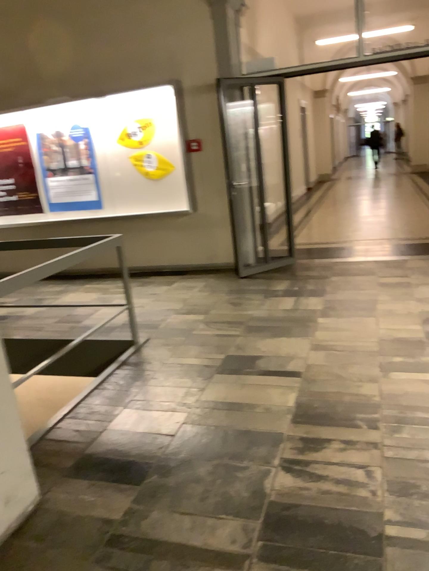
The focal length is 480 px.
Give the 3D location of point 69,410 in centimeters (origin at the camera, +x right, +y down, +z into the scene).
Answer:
(-88, 77, 289)

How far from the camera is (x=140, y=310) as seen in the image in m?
4.69

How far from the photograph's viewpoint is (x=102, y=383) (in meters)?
3.18

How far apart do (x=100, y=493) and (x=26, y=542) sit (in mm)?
345

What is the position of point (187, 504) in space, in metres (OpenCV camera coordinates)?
(-0.12, 0.93, 2.03)

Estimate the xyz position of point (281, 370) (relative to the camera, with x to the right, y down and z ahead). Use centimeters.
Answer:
(43, 57, 313)

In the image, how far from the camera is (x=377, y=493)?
1969mm

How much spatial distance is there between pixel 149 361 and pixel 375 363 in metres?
1.56

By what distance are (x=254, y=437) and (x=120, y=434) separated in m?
0.73

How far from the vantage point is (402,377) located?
2854 mm

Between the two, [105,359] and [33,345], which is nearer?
[105,359]

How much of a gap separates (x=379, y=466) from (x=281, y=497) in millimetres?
474

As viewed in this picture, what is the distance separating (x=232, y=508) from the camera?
1976 mm

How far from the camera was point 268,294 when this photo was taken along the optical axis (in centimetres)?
473

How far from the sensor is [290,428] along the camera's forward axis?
2480 mm

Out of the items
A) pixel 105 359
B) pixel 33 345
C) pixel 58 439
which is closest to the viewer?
pixel 58 439

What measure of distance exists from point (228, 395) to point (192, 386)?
275 mm

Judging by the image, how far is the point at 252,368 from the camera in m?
3.21

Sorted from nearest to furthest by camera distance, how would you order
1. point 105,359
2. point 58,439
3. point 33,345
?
point 58,439 < point 105,359 < point 33,345

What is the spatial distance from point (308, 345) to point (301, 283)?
156cm

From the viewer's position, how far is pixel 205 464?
228 cm
